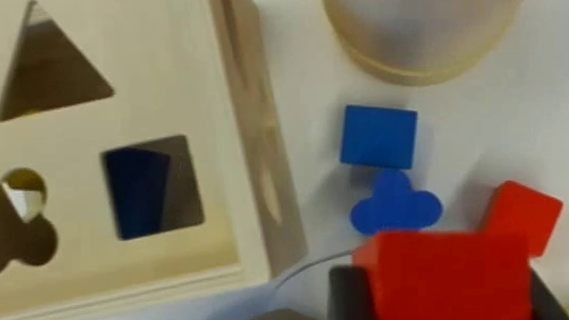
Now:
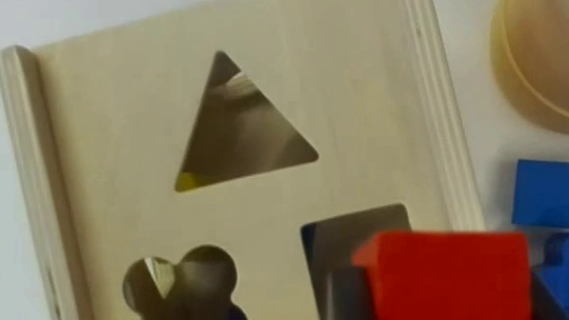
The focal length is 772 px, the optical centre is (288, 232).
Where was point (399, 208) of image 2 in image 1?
[181, 139]
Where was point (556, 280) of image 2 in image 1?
[369, 211]
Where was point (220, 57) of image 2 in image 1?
[32, 5]
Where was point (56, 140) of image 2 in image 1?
out of view
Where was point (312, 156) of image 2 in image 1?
[109, 92]
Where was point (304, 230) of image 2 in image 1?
[104, 155]
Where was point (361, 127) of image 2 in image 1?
[150, 68]
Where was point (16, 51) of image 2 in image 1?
out of view
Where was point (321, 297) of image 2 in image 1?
[116, 213]
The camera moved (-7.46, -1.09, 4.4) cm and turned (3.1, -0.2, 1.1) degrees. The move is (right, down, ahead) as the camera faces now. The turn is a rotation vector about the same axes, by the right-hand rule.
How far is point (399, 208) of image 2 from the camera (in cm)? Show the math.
Same point in image 1: (181, 139)
Lens distortion: small
Without the rotation = (181, 139) rotated by (-3.1, 0.2, -1.1) degrees = (183, 183)
Parallax in x = 183 - 399 = -216 px
Pixels from centre = 183 - 288 = -105 px
Depth = (focal length * move right - pixels from centre * move ahead) / parallax = (772 * (-7.46) - (-105) * 4.4) / (-216) = (-5759.12 - (-462)) / (-216) = -5297.12 / (-216) = 24.5 cm
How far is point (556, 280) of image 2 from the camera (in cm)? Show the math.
Same point in image 1: (369, 211)
Lens distortion: small
Without the rotation = (369, 211) rotated by (-3.1, 0.2, -1.1) degrees = (372, 251)
Parallax in x = 372 - 556 = -184 px
Pixels from centre = 372 - 288 = 84 px
Depth = (focal length * move right - pixels from centre * move ahead) / parallax = (772 * (-7.46) - 84 * 4.4) / (-184) = (-5759.12 - 369.6) / (-184) = -6128.72 / (-184) = 33.3 cm
